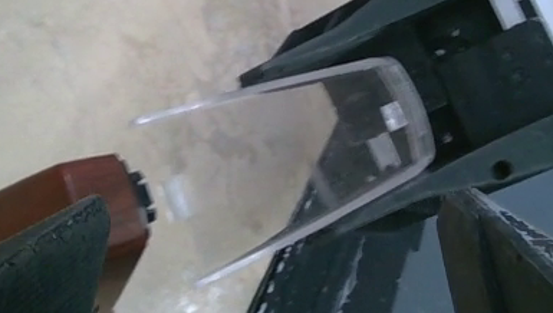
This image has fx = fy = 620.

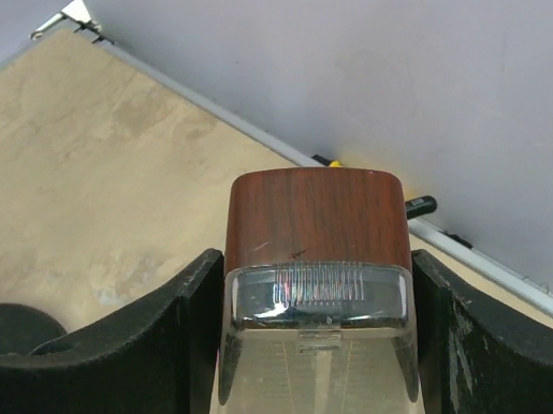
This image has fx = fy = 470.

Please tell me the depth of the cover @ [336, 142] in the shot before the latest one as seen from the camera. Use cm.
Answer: about 20.6 cm
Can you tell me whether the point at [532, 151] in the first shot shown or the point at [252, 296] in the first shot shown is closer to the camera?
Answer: the point at [532, 151] in the first shot shown
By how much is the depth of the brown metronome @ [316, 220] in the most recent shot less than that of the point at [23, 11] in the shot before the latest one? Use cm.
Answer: 36.1 cm
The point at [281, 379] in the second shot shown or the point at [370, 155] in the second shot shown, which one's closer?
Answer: the point at [281, 379] in the second shot shown
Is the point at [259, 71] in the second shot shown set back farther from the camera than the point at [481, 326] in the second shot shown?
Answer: yep
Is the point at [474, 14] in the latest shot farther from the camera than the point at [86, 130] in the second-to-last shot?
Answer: nope
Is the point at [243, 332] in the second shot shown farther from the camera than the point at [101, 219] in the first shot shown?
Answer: nope
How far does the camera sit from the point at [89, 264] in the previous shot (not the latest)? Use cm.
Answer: about 13.6 cm
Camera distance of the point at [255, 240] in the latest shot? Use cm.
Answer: about 10.7 cm
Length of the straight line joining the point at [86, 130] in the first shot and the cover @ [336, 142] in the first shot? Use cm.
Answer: about 29.9 cm
